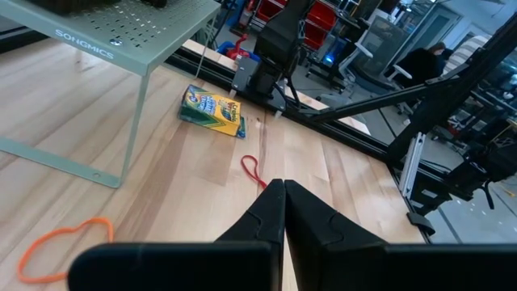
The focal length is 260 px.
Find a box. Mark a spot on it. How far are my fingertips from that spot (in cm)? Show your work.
Where the fingertips would meet: pixel (284, 193), depth ≈ 11.0 cm
Box: pixel (211, 110), depth ≈ 43.5 cm
Forward = object depth - fingertip depth = 43.5 - 11.0 = 32.5 cm
Right of the fingertips ≈ -9.2 cm
Down from the fingertips ≈ -8.1 cm
Total distance = sqrt(forward^2 + right^2 + down^2) = sqrt(32.5^2 + (-9.2)^2 + (-8.1)^2) = 34.7 cm
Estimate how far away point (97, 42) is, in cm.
19.2
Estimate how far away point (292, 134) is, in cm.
54.6
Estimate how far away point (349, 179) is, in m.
0.513
